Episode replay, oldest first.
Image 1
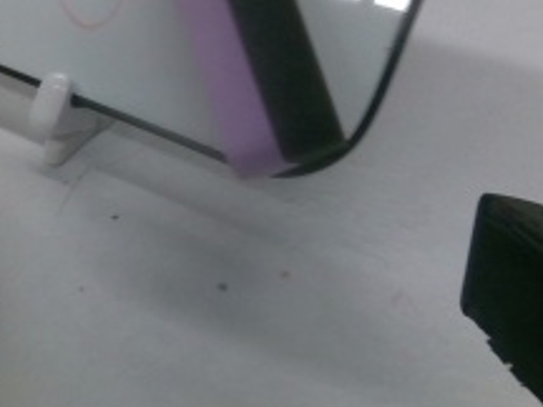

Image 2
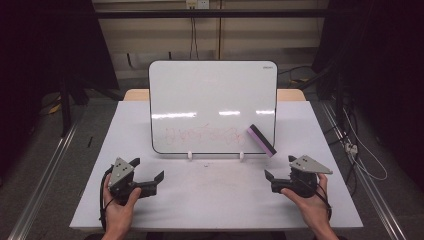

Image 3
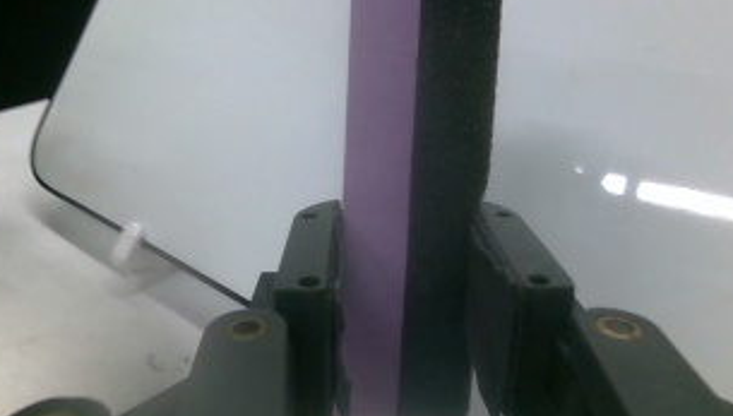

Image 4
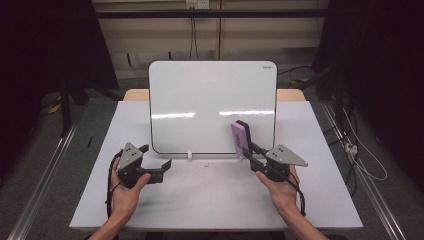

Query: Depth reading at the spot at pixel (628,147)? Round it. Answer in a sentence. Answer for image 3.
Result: Seen from the camera, the spot at pixel (628,147) lies at a depth of 17 cm.
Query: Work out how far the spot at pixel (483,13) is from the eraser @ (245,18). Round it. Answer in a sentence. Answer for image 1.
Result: The real-world distance between the spot at pixel (483,13) and the eraser @ (245,18) is approximately 24 cm.
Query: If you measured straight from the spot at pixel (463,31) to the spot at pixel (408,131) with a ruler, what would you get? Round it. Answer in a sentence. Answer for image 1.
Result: The distance of the spot at pixel (463,31) from the spot at pixel (408,131) is about 10 cm.
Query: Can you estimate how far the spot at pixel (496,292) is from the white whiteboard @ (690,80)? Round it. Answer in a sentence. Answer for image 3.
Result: The distance from the white whiteboard @ (690,80) to the spot at pixel (496,292) is 13 cm.
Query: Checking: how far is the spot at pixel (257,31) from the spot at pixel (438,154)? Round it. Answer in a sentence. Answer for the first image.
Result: The distance from the spot at pixel (257,31) to the spot at pixel (438,154) is 13 cm.
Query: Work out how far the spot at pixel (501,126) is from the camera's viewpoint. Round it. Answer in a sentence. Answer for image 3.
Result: Looking through the camera, the spot at pixel (501,126) is about 19 cm away.
